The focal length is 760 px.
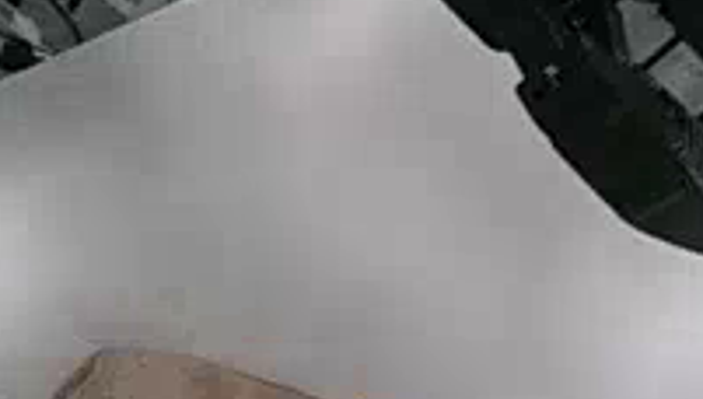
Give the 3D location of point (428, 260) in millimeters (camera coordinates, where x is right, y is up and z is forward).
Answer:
(39, -33, 403)

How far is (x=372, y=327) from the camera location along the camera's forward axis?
355mm

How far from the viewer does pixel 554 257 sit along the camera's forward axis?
18.33 inches

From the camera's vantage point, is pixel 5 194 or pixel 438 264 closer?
pixel 5 194

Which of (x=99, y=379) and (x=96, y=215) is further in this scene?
(x=96, y=215)

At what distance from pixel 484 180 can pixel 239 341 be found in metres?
0.218

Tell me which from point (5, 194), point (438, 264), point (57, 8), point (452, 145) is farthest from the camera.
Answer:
point (57, 8)

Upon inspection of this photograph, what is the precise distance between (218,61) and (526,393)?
233 millimetres

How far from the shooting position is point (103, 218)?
12.06 inches

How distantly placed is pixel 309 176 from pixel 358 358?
0.101 m

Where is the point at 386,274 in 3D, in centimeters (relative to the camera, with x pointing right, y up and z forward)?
(1.6, -3.8, 38.0)

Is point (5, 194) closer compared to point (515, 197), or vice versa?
point (5, 194)

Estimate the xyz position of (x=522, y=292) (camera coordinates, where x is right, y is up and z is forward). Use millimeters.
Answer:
(93, -52, 430)

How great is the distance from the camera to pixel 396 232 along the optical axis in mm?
403

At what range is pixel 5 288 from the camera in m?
0.265

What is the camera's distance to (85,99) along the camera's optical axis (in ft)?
1.111

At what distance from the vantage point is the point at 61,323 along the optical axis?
269 mm

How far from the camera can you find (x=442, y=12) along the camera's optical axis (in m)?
0.571

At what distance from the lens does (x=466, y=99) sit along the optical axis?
51.7cm

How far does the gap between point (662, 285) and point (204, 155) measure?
31.9cm

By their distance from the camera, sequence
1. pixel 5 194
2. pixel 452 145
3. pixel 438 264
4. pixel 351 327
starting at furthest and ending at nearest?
1. pixel 452 145
2. pixel 438 264
3. pixel 351 327
4. pixel 5 194

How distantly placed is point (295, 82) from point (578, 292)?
0.205 m

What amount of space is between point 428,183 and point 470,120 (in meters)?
0.083
